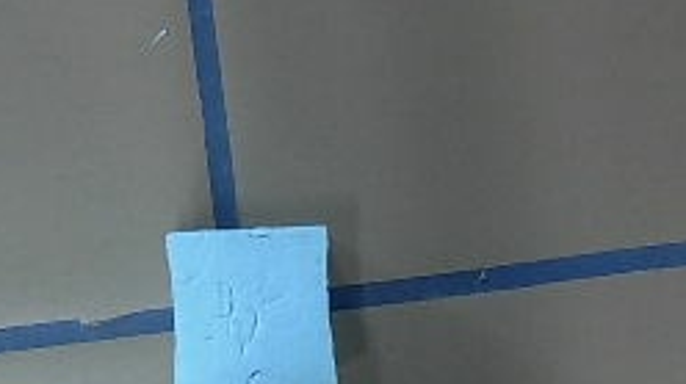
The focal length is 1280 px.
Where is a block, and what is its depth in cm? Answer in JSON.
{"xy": [253, 285], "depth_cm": 46.5}
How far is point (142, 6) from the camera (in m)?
0.51
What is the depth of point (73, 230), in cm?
51.5
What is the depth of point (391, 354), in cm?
52.0
